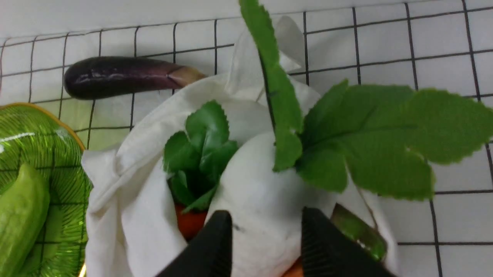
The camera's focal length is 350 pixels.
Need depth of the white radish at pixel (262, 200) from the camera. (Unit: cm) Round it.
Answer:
roughly 14 cm
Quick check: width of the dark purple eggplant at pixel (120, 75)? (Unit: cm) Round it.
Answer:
roughly 4 cm
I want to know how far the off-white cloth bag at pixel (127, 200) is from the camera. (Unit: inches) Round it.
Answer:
roughly 9 in
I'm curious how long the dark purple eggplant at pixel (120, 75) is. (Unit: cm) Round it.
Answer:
roughly 14 cm
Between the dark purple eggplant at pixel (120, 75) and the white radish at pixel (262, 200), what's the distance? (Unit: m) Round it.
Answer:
roughly 0.27 m
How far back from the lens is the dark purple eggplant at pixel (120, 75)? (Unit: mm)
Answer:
roughly 352 mm
